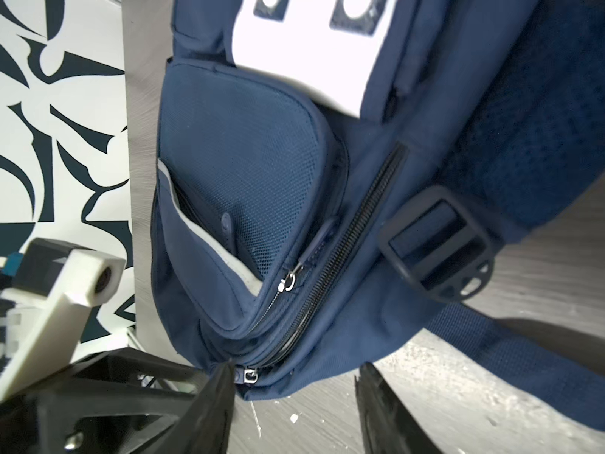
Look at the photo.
Question: gripper left or right of the zip @ (337, 262)?
Answer: Left

Question: Is the bag @ (331, 224) located right of the jaws in this frame?
Answer: Yes

Question: Does a forward move of 0.03 metres take the gripper's fingertips past the zip @ (337, 262)?
Answer: No

